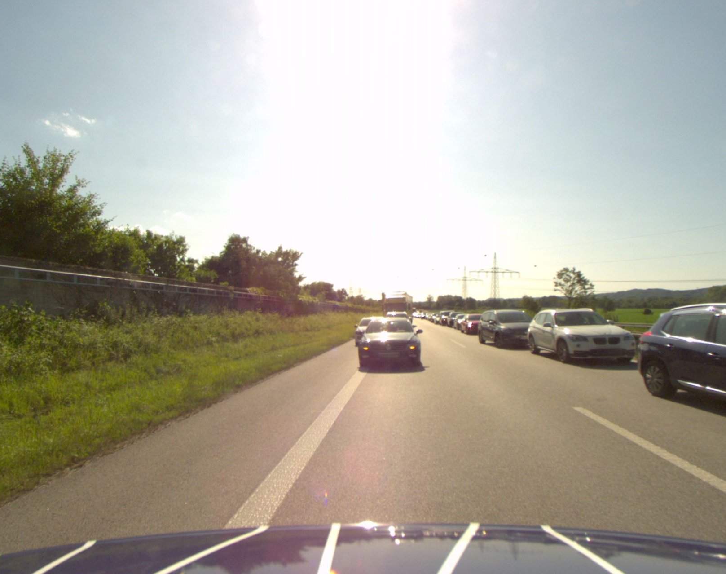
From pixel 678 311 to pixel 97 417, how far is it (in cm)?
4881

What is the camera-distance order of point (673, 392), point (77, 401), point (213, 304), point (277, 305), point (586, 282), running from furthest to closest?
1. point (586, 282)
2. point (277, 305)
3. point (213, 304)
4. point (77, 401)
5. point (673, 392)

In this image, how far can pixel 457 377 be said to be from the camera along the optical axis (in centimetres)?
1029

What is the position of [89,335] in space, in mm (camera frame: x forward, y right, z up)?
(9911, -7019, -1237)

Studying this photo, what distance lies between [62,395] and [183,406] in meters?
2.56

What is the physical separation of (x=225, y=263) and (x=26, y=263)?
1725 cm

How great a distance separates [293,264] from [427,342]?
1604cm

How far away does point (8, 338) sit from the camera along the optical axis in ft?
25.2

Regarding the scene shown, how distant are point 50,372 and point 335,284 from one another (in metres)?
52.4

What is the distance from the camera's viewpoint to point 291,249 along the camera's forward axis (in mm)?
34447

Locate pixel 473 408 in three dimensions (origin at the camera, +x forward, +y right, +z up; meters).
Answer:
(7.02, 1.87, -2.10)

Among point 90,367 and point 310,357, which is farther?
point 310,357

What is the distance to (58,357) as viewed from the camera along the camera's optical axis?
8.37m

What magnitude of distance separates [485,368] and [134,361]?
32.1ft

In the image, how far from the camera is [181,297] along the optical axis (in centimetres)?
1589

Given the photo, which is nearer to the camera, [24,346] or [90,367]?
[24,346]

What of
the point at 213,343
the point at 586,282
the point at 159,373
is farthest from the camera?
the point at 586,282

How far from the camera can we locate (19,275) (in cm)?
869

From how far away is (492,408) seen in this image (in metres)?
7.03

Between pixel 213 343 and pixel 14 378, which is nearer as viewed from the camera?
pixel 14 378

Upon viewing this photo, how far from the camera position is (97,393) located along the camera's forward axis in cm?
805

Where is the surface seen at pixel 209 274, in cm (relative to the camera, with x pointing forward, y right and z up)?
(2160, -837, 65)

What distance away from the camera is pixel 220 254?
2815 cm
